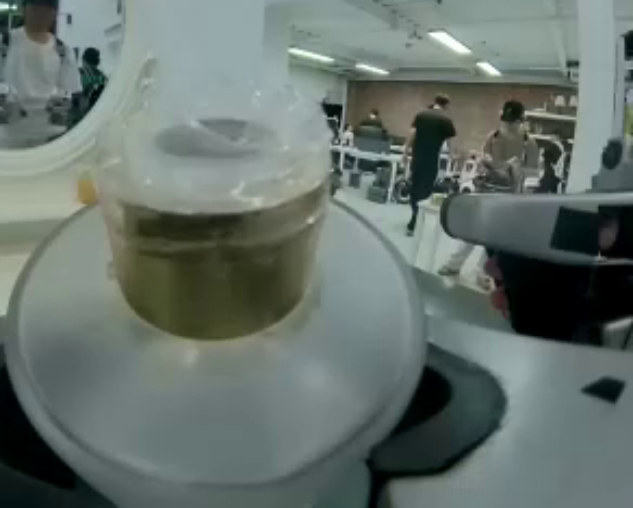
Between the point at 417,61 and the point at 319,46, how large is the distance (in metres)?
1.62

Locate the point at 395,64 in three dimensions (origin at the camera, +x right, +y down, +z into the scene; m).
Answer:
(1.399, -2.830, 4.676)

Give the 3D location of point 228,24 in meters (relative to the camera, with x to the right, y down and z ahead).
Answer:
(-0.212, -0.621, 0.725)

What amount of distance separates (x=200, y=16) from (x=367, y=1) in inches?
147.81

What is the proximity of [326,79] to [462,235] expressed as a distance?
5066mm

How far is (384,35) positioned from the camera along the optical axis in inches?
156.83

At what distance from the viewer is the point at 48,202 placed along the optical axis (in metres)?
0.49

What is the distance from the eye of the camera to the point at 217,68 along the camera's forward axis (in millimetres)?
751

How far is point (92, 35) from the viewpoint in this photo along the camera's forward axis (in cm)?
47.5

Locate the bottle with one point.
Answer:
(215, 239)

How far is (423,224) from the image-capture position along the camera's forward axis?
291.7 centimetres

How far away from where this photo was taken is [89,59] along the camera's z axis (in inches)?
19.53

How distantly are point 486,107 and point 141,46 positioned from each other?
5868 millimetres

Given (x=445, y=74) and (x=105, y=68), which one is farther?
(x=445, y=74)

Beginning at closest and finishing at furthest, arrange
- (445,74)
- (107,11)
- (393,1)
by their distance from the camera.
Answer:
(107,11)
(393,1)
(445,74)

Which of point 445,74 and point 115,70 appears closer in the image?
point 115,70

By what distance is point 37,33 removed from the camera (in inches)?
15.26

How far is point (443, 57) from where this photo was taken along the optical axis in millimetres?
4463
